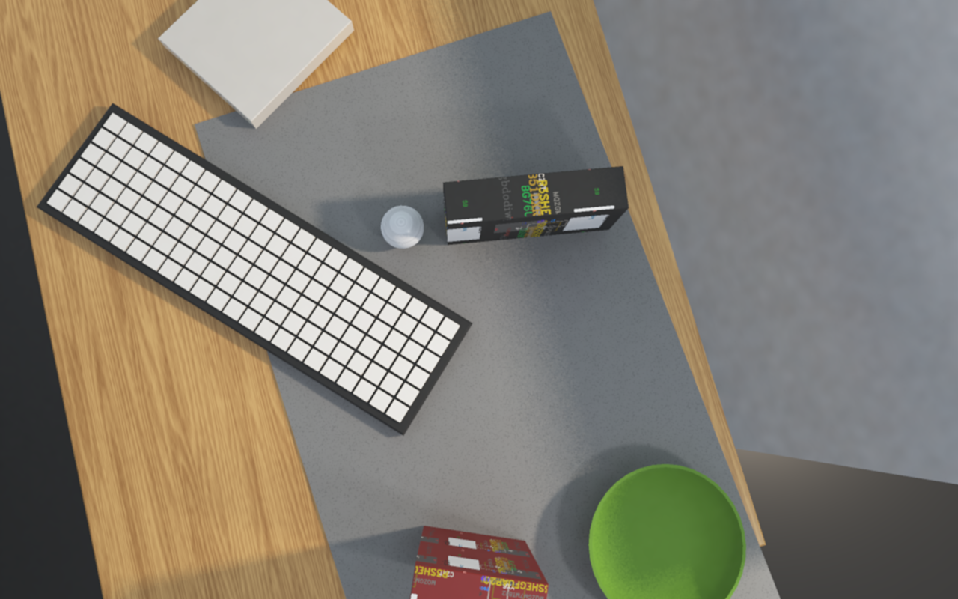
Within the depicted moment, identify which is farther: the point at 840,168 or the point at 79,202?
the point at 840,168

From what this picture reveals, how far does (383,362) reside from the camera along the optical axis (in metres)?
0.723

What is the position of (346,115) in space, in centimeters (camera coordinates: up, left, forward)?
(19.4, 14.0, 77.4)

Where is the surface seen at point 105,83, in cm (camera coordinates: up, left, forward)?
(22.7, 39.3, 77.1)

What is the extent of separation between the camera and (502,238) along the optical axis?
75.4 centimetres

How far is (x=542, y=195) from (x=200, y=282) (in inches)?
13.70

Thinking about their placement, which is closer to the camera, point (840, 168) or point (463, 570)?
point (463, 570)

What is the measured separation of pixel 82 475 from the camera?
2.348ft

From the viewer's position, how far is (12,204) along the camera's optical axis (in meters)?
1.625

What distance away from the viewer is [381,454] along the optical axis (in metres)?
0.727

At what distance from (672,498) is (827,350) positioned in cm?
39.4

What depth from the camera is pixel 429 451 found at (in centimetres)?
72.9

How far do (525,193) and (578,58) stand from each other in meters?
0.211

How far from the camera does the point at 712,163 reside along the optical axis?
1.174 m

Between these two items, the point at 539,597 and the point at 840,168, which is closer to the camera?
the point at 539,597

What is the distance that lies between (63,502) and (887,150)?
63.83 inches

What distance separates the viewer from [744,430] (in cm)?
133.9
